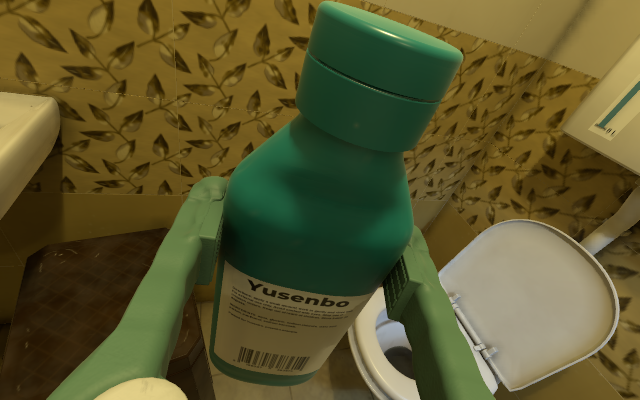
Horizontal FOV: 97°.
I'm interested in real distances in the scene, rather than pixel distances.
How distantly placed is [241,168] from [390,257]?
63 mm

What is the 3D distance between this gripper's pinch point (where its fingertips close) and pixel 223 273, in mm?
43

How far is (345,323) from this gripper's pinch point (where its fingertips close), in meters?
0.049

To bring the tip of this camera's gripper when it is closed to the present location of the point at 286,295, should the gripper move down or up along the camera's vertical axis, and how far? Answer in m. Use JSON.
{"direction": "down", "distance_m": 0.025}

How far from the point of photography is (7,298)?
86.7cm

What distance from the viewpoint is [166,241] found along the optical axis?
0.086m

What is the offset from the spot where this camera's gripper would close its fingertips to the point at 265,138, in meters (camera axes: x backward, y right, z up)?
(-0.611, -0.138, 0.175)

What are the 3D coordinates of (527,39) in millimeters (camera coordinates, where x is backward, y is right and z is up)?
(-763, 558, 432)

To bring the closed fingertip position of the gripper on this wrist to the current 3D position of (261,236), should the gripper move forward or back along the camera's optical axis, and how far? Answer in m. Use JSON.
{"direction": "back", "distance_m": 0.038}

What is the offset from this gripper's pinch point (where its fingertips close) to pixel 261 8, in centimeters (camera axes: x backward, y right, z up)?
(-42.1, -11.0, 38.9)

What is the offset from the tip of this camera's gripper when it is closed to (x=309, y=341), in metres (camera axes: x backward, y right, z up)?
(-0.006, 0.000, -0.057)

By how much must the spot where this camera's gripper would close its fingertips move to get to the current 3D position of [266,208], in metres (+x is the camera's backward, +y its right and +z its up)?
(0.043, -0.013, 0.011)

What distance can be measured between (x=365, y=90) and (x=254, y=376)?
0.576 ft

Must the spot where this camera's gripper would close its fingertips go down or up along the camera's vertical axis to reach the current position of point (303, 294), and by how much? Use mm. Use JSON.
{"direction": "down", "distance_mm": 25}

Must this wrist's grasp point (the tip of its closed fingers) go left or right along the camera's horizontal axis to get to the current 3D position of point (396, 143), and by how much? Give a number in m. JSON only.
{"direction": "right", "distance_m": 0.025}

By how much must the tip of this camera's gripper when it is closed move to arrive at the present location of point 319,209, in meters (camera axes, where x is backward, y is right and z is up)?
(0.044, 0.005, 0.010)

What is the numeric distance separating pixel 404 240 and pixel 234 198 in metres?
0.063

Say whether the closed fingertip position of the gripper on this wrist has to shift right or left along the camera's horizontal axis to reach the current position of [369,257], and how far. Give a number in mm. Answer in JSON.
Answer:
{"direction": "right", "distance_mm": 23}

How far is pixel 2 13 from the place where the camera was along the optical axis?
46.4 centimetres

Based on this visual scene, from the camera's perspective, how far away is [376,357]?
0.740 m
